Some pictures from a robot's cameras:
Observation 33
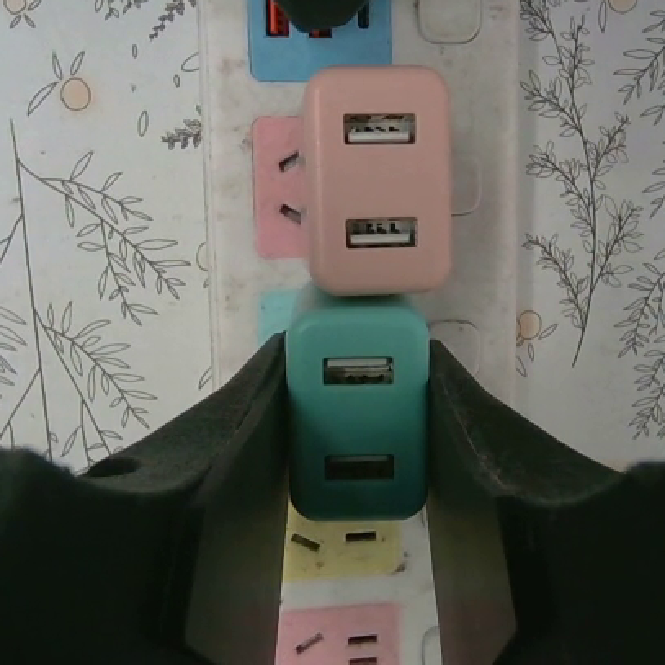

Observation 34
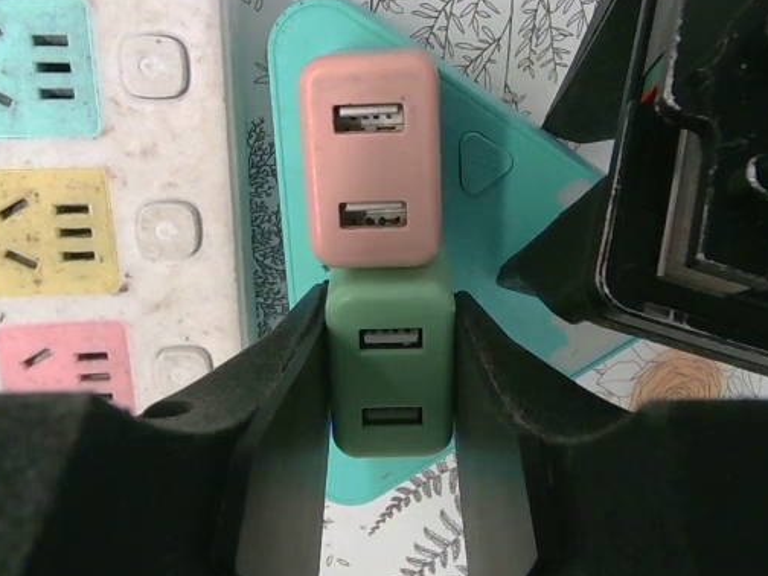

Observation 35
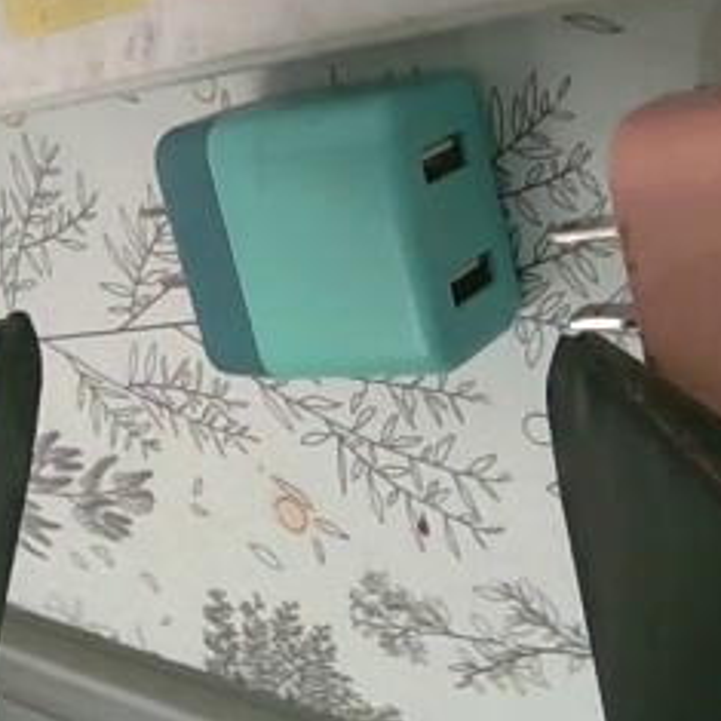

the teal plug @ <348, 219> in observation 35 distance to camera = 0.16 metres
